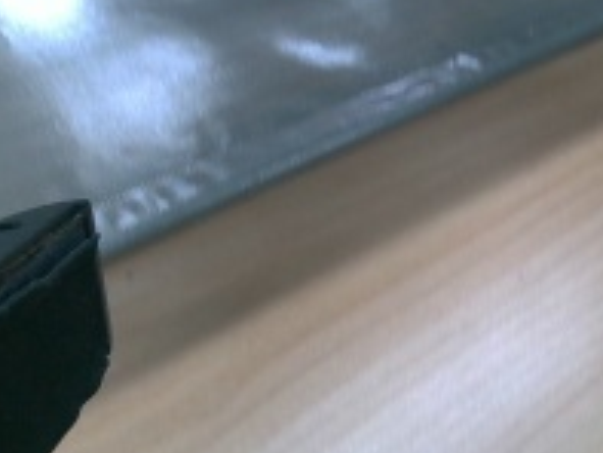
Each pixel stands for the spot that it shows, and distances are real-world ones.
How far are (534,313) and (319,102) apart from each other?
14.8cm

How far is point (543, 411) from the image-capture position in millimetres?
210

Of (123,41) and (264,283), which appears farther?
(123,41)

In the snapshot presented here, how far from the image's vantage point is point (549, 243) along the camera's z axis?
0.256 meters

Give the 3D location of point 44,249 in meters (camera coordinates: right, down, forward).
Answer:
(-0.028, 0.003, 0.079)

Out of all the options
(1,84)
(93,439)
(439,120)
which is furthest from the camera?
(1,84)

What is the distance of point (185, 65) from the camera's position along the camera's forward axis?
34.9cm

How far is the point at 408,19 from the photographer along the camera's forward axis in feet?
1.213

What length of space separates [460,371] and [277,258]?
8.5cm

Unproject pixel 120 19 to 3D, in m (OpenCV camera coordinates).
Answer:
(-0.098, -0.114, 0.381)

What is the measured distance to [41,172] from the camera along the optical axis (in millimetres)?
300

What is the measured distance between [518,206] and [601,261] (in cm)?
4.1

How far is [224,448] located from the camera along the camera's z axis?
0.216 meters

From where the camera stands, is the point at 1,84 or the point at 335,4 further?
the point at 335,4

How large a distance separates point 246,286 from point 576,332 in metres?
0.124

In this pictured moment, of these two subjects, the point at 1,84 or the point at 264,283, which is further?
the point at 1,84

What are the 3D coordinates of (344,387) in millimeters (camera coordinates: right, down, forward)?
(15, 55, 225)

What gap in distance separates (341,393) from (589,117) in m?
0.186

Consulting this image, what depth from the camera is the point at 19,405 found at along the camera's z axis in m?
0.071

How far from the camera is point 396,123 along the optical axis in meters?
0.310

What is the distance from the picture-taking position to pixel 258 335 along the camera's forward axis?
0.242 m

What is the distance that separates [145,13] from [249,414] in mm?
253

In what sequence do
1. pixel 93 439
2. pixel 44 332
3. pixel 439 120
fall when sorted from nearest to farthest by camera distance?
pixel 44 332 < pixel 93 439 < pixel 439 120
